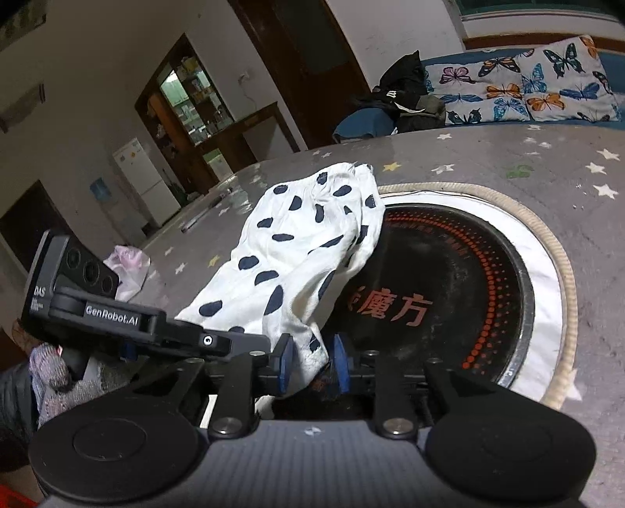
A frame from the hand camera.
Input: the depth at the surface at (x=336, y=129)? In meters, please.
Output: 1.38 metres
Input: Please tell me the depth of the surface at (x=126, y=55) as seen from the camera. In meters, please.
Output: 2.66 metres
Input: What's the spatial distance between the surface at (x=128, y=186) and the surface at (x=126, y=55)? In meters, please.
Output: 2.13 metres
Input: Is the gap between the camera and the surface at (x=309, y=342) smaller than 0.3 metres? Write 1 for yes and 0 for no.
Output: 1
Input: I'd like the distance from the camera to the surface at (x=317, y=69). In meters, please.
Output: 2.06 metres
